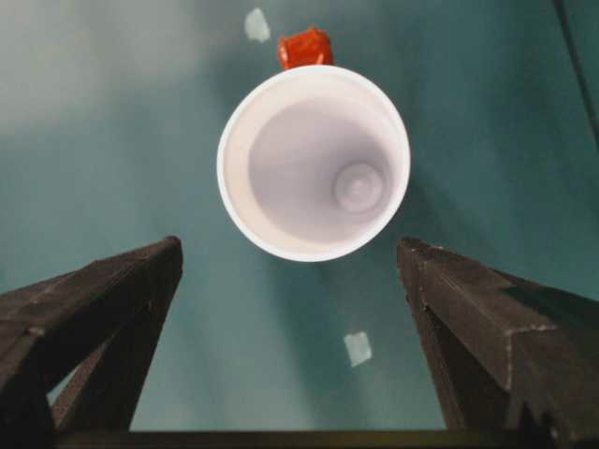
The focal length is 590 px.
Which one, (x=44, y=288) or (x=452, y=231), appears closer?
(x=44, y=288)

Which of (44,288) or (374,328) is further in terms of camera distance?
(374,328)

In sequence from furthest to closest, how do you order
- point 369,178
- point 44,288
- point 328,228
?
point 369,178
point 328,228
point 44,288

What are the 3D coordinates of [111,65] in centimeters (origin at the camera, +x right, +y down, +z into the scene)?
(-11.3, -10.6, 33.0)

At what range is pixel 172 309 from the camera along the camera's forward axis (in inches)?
13.04

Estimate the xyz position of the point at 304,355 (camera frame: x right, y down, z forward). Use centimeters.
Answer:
(-0.4, 5.7, 32.5)

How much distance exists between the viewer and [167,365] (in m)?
0.33

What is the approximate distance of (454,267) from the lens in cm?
9.7

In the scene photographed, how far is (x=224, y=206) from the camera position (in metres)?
0.33

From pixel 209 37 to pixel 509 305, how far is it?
289 mm

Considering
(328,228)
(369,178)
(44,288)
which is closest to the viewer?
(44,288)

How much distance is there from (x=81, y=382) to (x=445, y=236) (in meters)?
0.25

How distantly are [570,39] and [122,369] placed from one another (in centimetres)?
29.3

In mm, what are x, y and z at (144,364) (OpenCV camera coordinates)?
(-31, 21, 109)

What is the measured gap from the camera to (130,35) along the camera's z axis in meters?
0.33

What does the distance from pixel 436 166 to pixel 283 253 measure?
12.3cm

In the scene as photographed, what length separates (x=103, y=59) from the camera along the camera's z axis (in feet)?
1.08

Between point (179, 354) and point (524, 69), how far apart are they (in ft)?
0.80

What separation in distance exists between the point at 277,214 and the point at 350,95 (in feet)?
0.20

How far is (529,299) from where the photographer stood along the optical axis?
7.8 centimetres

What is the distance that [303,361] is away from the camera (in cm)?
32.5

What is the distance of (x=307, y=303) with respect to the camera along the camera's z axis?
12.72 inches
